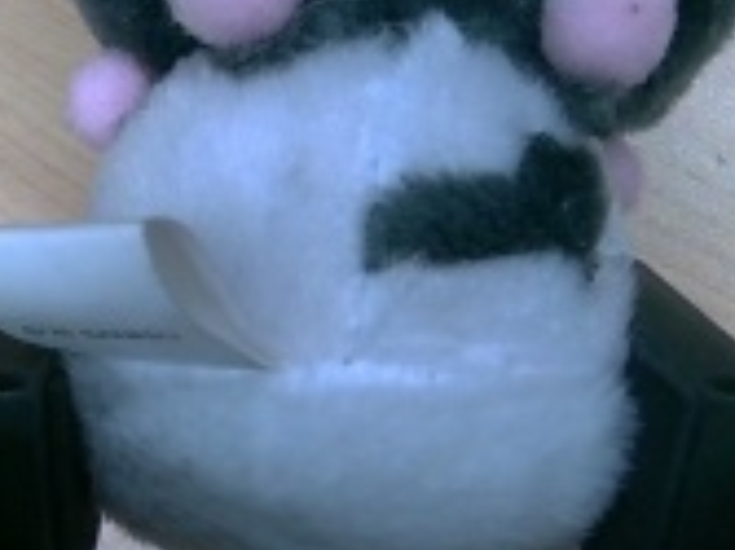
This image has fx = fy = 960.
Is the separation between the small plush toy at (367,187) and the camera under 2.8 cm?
No.
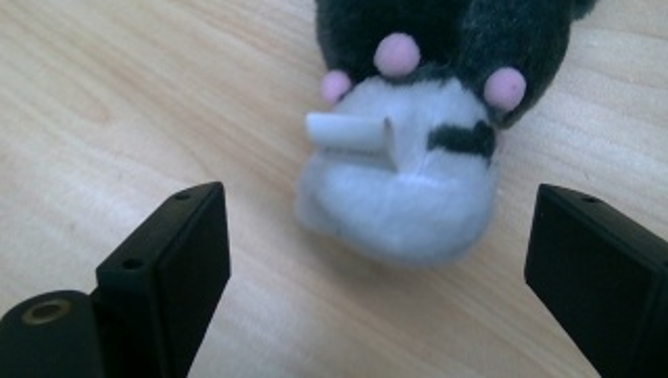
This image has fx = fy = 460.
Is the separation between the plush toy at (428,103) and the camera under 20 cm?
Yes.
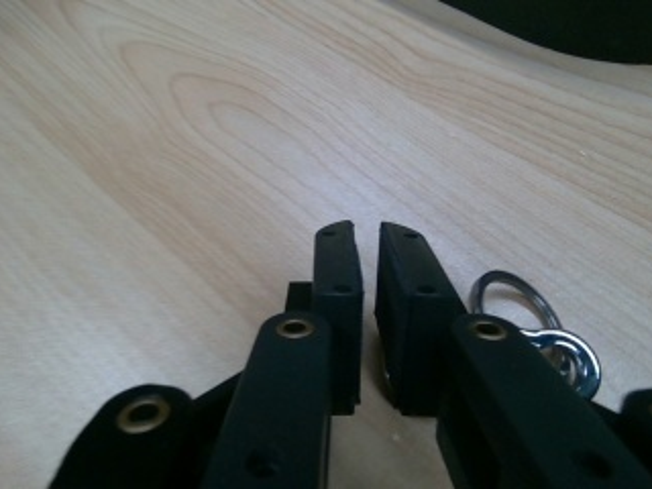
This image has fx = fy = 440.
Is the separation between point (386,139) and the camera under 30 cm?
Yes.
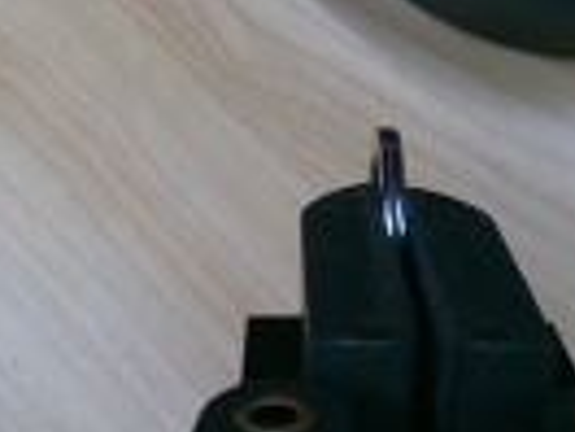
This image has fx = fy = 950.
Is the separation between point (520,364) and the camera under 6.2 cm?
No.
